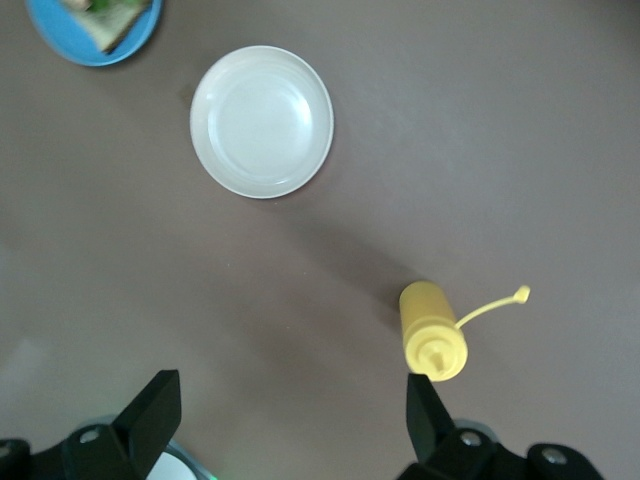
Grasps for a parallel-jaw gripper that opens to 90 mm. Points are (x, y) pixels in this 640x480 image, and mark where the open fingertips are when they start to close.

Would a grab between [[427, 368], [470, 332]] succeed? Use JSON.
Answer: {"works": true}

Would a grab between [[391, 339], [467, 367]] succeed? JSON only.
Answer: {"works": true}

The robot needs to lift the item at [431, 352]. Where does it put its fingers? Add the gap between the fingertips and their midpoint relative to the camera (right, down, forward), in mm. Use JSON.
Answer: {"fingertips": [[399, 332], [468, 351]], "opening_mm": 75, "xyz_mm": [119, 107, 413]}

